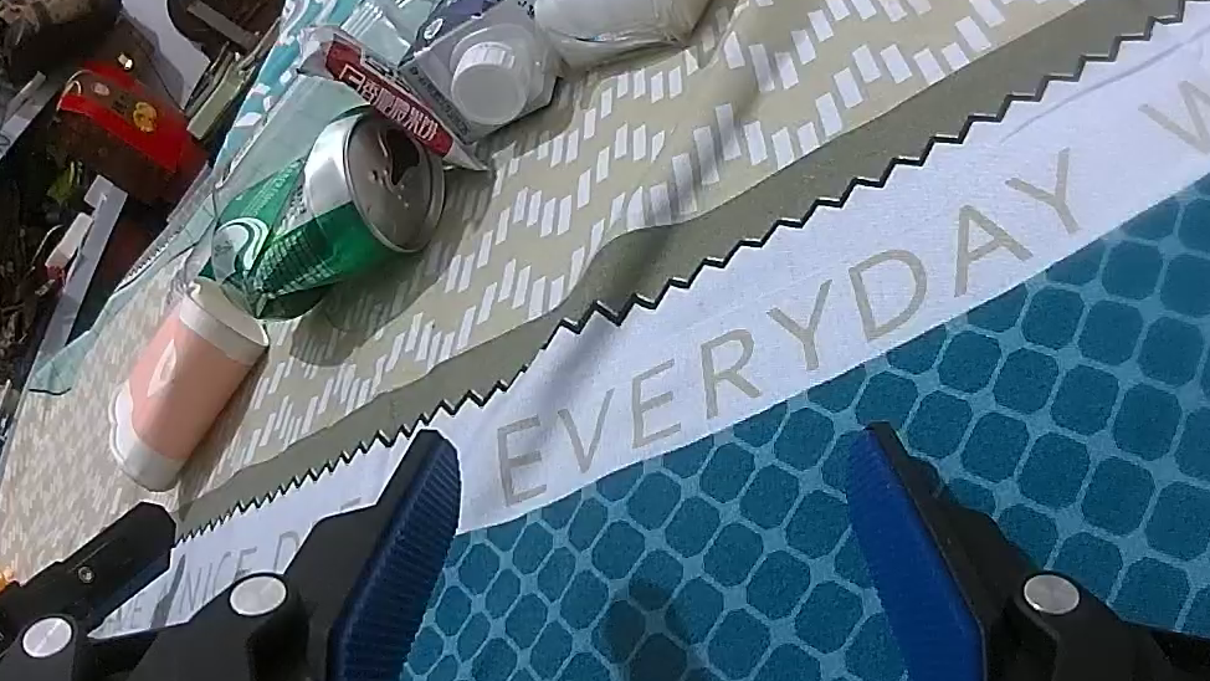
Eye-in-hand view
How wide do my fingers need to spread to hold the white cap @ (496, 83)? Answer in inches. The white cap @ (496, 83): about 1.3 in.
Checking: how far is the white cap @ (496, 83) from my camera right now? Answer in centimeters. About 26.1 cm from the camera.
